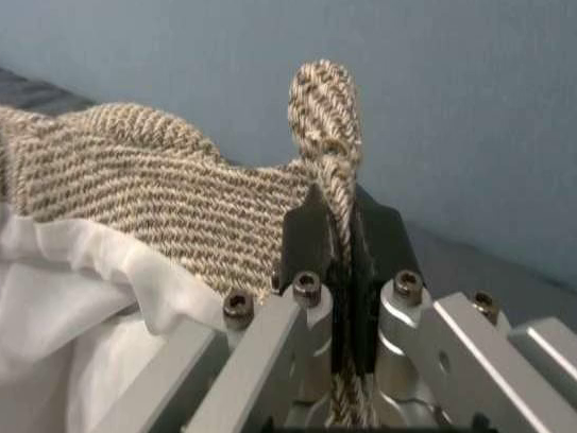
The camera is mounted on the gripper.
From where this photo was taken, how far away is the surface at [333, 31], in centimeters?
The surface at [333, 31] sits about 38.0 centimeters away.
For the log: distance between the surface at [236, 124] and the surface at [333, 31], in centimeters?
I get 20.5 centimeters.
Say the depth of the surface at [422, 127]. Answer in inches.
The depth is 14.8 inches.
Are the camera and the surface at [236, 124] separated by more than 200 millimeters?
yes
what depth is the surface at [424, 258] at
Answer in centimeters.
40.7 centimeters or so.
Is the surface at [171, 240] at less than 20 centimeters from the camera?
yes
